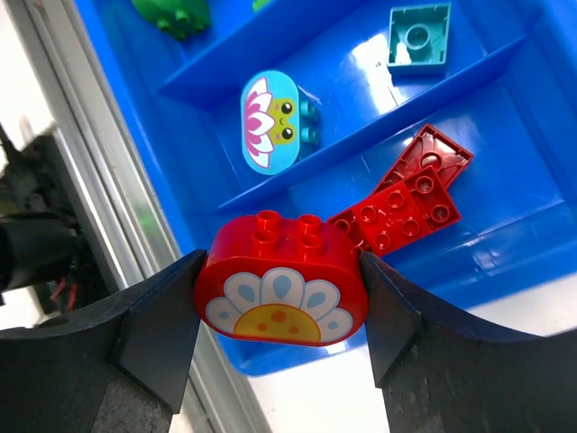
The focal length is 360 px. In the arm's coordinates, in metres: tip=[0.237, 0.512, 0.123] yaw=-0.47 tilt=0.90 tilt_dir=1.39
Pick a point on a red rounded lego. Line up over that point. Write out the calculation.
Red rounded lego: at (281, 293)
Where the gripper would land: (282, 259)
Gap right in the picture ≈ 0.011 m
Gap up in the picture ≈ -0.008 m
Picture right, in the arm's axes = (cos(yaw), sin(yaw)) = (cos(-0.47), sin(-0.47)) = (0.892, -0.453)
Picture up, in the arm's axes = (-sin(yaw), cos(yaw)) = (0.453, 0.892)
Move = gap right × picture right + gap up × picture up = 0.011 × (0.892, -0.453) + (-0.008) × (0.453, 0.892) = (0.006, -0.012) m
Target = tip + move = (0.237, 0.512) + (0.006, -0.012) = (0.243, 0.500) m
Distance to move = √(0.006² + (-0.012)²) = 0.013 m
Lined up before the move (within 0.02 m)? 0.013 < 0.02, so yes
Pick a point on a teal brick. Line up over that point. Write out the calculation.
Teal brick: at (419, 38)
Where the gripper would land: (282, 259)
Gap right in the picture ≈ 0.053 m
Gap up in the picture ≈ 0.118 m
Picture right, in the arm's axes = (cos(yaw), sin(yaw)) = (cos(-0.47), sin(-0.47)) = (0.892, -0.453)
Picture up, in the arm's axes = (-sin(yaw), cos(yaw)) = (0.453, 0.892)
Move = gap right × picture right + gap up × picture up = 0.053 × (0.892, -0.453) + 0.118 × (0.453, 0.892) = (0.101, 0.081) m
Target = tip + move = (0.237, 0.512) + (0.101, 0.081) = (0.338, 0.593) m
Distance to move = √(0.101² + 0.081²) = 0.129 m
Lined up before the move (within 0.02 m)? 0.129 ≥ 0.02, so no
